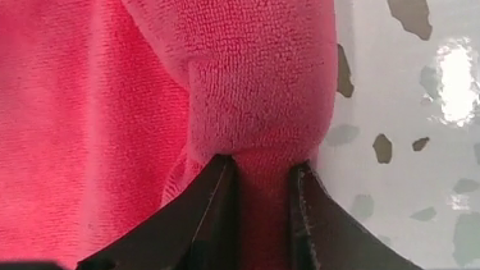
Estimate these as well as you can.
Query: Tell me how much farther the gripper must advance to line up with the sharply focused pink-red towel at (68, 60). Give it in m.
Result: The sharply focused pink-red towel at (68, 60) is 0.031 meters ahead.
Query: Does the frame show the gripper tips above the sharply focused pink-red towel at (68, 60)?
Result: No.
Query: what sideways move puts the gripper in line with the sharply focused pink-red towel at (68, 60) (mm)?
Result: About 63 millimeters to the left.
